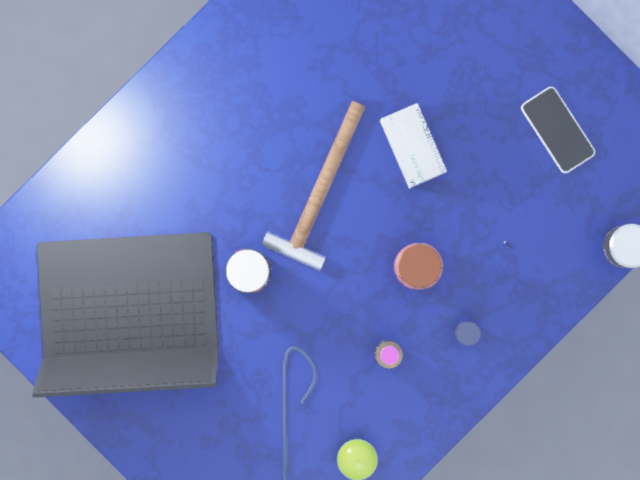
Tell me which of the surface at (622, 283) and the phone @ (558, 129) sits nearer to the lens.
Answer: the phone @ (558, 129)
Tell me the distance from the viewpoint to the surface at (346, 424). A rough figure will do.
Answer: ~14 ft
Find the depth of the bottle @ (388, 354). A rough figure will do.
Answer: ~14 ft
Depth estimate for the surface at (124, 331), please. A rough figure will do.
Answer: ~14 ft
